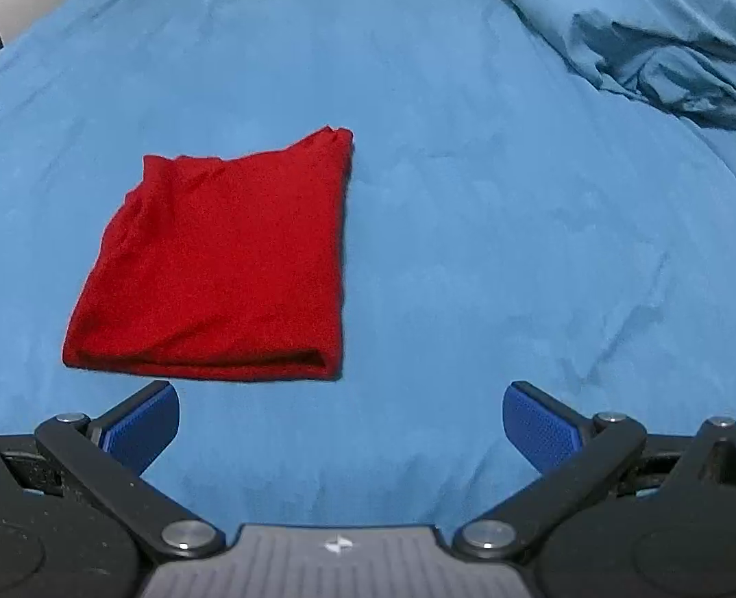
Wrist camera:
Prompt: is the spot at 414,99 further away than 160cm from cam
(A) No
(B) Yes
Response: (A)

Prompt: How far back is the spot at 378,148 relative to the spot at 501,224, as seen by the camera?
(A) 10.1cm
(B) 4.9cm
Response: (A)

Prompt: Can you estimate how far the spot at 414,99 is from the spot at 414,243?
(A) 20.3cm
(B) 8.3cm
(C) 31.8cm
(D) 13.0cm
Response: (C)

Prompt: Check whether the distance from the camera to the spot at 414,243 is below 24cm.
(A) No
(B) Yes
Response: (A)

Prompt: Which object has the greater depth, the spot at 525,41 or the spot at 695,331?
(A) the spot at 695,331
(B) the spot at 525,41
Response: (B)

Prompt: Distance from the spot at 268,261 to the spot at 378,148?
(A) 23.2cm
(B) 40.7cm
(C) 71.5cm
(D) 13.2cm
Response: (A)

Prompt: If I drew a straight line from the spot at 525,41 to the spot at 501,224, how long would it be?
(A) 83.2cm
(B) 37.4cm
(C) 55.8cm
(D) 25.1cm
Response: (C)

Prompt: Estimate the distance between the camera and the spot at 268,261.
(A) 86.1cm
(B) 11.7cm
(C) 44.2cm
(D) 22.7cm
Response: (C)

